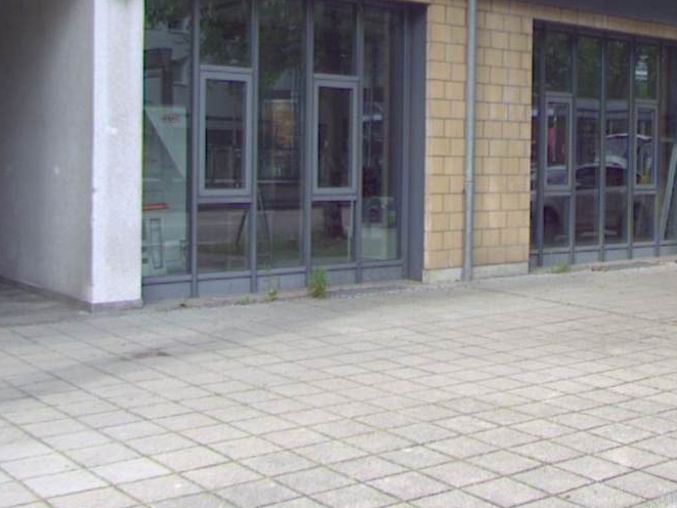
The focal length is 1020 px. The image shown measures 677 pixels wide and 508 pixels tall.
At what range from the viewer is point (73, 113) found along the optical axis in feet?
30.3

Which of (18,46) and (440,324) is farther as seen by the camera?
(18,46)

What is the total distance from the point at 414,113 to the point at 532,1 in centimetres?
206

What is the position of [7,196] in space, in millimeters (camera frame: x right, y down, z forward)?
(-3363, -591, 10674)

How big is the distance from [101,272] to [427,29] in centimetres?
436

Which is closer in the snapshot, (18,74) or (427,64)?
(18,74)

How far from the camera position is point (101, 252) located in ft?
29.6

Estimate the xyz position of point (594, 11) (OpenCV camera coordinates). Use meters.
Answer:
(3.23, -2.93, 12.42)

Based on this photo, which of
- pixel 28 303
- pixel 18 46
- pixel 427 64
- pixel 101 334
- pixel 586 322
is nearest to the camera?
pixel 101 334

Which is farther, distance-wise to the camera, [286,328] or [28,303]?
[28,303]

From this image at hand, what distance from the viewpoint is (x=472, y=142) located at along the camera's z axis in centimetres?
1122

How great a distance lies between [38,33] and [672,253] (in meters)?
9.11

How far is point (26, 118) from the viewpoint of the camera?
10177 mm

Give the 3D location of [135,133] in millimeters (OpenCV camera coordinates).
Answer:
(-1773, -1029, 9099)

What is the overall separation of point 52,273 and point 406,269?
3.80 m

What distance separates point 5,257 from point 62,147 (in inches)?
73.9

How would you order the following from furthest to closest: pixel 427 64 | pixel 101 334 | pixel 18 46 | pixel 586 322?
pixel 427 64
pixel 18 46
pixel 586 322
pixel 101 334

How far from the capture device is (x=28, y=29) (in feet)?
33.0

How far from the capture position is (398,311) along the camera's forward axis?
30.1 ft

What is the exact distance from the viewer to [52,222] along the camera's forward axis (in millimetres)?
9698

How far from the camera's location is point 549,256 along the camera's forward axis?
1284cm

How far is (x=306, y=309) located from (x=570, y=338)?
2.45 meters

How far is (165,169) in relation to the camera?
11.0m
